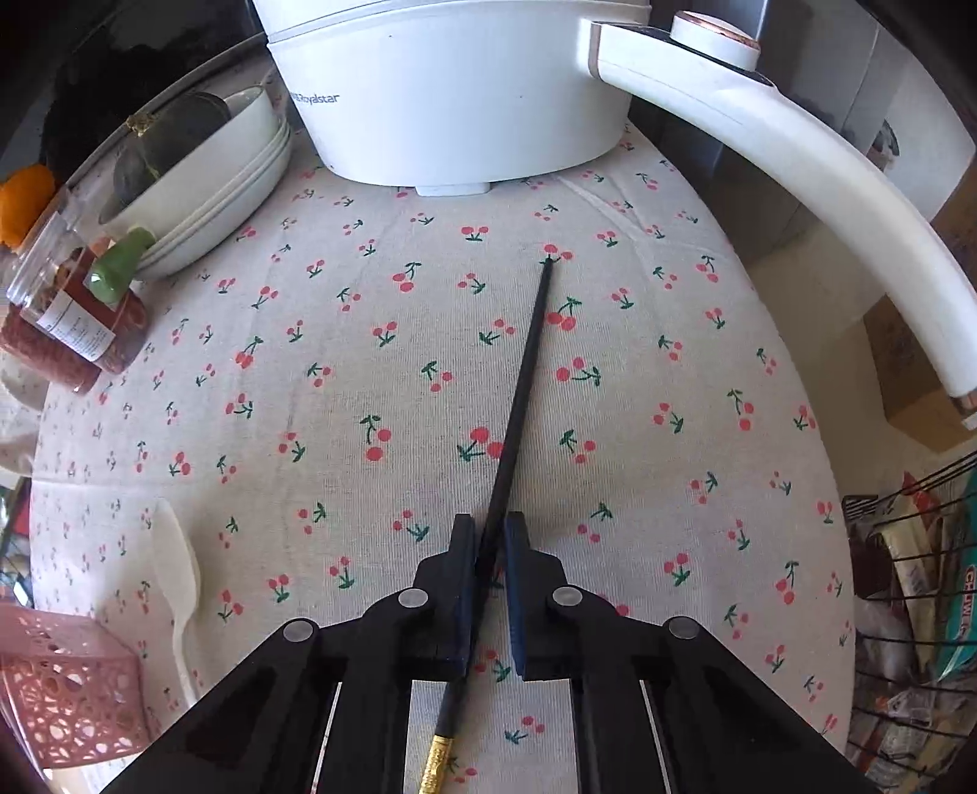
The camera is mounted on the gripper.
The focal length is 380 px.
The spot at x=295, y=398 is zero millimetres above the table.
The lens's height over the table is one hundred thirty millimetres.
